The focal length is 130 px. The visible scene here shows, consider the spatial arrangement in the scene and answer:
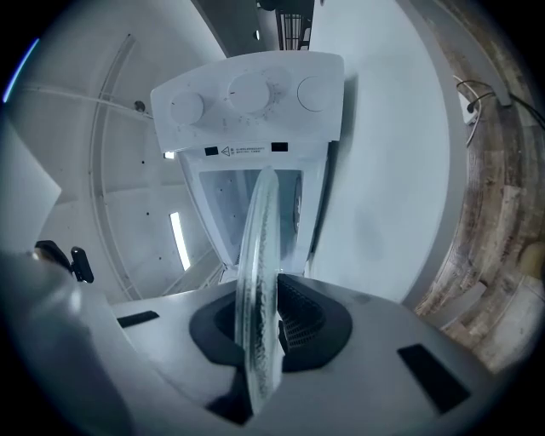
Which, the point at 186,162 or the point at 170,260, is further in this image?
the point at 170,260

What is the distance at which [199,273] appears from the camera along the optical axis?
2993mm

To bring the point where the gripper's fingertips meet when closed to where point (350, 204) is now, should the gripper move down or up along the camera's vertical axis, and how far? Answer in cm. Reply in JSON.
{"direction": "up", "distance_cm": 6.5}

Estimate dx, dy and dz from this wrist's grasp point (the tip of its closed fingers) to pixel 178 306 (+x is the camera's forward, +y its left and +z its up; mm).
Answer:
(-55, 47, 3)

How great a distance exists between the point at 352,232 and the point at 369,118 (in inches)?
4.22

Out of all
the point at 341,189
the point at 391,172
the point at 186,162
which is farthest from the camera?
the point at 186,162

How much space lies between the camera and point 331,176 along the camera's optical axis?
7.46 inches

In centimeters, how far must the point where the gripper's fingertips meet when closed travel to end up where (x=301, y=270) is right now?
25.0

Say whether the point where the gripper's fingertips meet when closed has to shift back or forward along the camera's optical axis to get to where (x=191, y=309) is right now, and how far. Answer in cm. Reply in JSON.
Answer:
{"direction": "back", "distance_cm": 5.5}

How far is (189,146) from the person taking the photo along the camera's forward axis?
13.2 centimetres

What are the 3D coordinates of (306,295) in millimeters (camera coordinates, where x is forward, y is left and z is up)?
(74, -20, -51)

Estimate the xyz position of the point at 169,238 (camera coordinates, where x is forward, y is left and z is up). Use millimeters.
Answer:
(2415, 2445, -539)

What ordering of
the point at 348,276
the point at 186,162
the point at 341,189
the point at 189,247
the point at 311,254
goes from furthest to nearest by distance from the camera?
the point at 189,247, the point at 311,254, the point at 186,162, the point at 341,189, the point at 348,276

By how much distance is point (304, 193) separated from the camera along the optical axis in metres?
0.191

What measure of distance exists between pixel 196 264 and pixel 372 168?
4.076 m

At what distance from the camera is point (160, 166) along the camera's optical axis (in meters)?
2.035

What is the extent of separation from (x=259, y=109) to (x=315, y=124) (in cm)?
5.7

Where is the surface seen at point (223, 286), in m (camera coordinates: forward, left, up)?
(0.079, 0.036, -0.050)

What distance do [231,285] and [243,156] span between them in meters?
0.157

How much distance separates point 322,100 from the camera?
92 millimetres

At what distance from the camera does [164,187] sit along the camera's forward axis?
224.0 cm

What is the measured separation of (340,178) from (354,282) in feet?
0.412

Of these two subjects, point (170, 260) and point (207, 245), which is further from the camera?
point (207, 245)

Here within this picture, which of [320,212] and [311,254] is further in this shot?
[311,254]

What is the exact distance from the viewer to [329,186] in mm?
201

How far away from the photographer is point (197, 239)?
3412 mm

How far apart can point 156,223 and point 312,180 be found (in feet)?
10.346
